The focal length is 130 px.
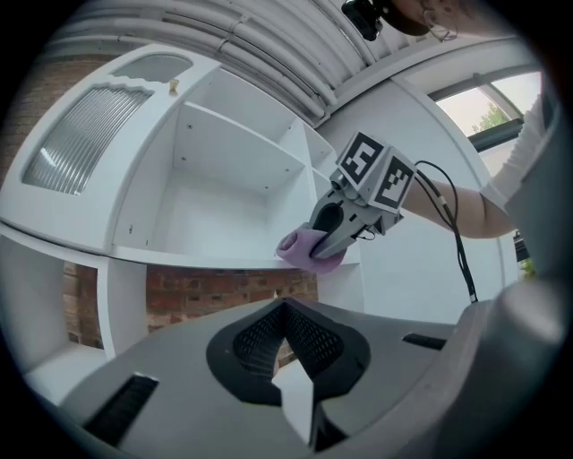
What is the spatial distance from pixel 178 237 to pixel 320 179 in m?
0.526

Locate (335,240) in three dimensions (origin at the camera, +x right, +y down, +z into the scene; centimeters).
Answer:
(7.1, 1.7, 19.1)

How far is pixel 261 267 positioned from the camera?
0.231 metres

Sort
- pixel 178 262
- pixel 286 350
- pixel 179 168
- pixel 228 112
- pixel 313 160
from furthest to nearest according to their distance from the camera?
1. pixel 313 160
2. pixel 286 350
3. pixel 228 112
4. pixel 179 168
5. pixel 178 262

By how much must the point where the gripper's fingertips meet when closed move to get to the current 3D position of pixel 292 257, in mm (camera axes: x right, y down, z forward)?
(1, -8, 104)

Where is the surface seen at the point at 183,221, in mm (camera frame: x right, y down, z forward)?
(-318, -23, 357)

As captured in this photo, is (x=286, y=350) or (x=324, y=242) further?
(x=286, y=350)

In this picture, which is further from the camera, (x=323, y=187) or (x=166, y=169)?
(x=323, y=187)

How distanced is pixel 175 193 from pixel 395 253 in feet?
3.537

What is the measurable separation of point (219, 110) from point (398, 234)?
1117mm

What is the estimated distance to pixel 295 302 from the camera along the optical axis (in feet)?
0.320

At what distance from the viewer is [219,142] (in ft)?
1.022

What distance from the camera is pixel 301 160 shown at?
1.364 feet

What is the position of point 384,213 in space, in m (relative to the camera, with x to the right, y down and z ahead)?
(0.121, -0.019, 0.145)

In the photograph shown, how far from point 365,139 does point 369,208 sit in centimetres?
8.3

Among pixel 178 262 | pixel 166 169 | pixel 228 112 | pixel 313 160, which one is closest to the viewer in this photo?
pixel 178 262

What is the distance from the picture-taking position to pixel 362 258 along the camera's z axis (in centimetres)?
81.0

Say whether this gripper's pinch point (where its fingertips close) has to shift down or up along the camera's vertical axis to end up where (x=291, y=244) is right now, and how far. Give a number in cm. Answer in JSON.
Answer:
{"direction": "up", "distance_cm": 3.0}

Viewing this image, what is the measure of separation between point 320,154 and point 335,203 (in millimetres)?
674

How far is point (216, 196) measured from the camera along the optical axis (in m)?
0.447

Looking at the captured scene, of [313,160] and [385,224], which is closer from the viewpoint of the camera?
[385,224]

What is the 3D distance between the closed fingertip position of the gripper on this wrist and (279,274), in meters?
0.555

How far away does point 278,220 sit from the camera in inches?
19.90

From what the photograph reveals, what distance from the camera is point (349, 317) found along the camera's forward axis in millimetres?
72

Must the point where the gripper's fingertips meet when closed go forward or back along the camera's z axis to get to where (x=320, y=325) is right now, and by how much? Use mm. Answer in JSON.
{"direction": "back", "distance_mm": 45}

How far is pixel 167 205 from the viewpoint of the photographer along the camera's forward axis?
1.095ft

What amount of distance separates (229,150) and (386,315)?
1.106 metres
